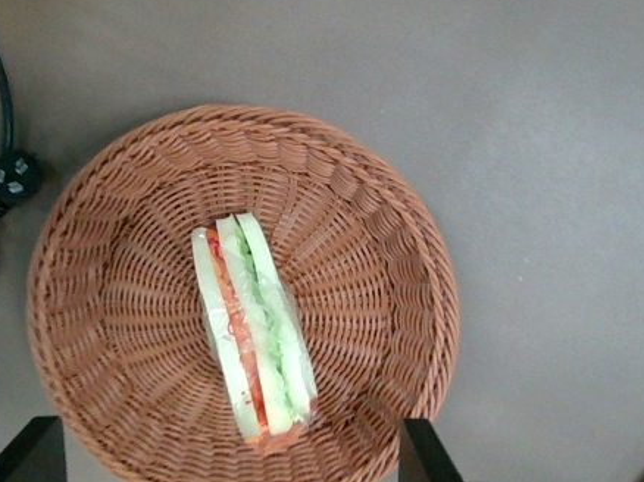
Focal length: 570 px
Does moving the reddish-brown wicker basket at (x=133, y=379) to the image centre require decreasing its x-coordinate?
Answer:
No
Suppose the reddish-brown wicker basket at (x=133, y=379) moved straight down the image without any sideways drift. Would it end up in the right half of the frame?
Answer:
No
